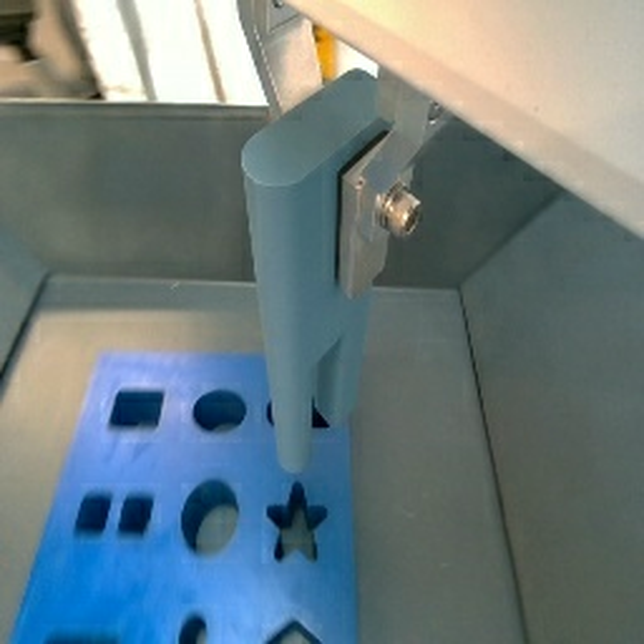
* **farther one between the point at (310, 167) and the point at (162, 21):** the point at (162, 21)
* **the point at (594, 255) observed depth:** 13.6in
* **the point at (122, 449) distance from viewpoint:** 12.5in
* **the point at (627, 350) camera depth:** 12.0in
* **camera-to-point at (484, 345) distance:** 16.1in
* **3D distance between the point at (288, 172) and the point at (162, 21):** 15.6in
* **the point at (288, 172) depth value:** 4.3in
